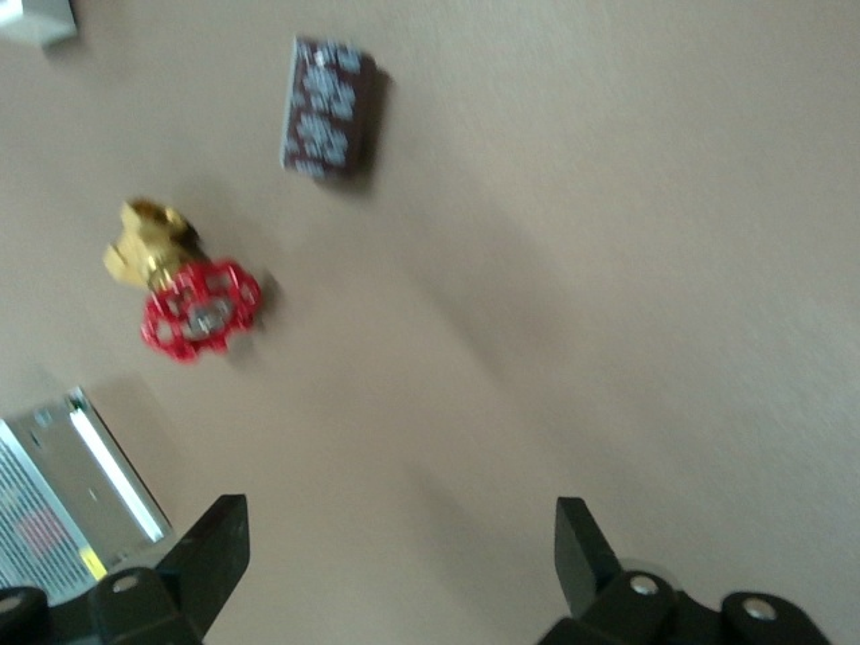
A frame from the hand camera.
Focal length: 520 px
1. 5cm wide hole, the dark brown cylindrical electrolytic capacitor pass or not
Return JSON.
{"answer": true}
2. Determine the length of the dark brown cylindrical electrolytic capacitor. Give it in centimeters. Return JSON.
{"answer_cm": 4.7}
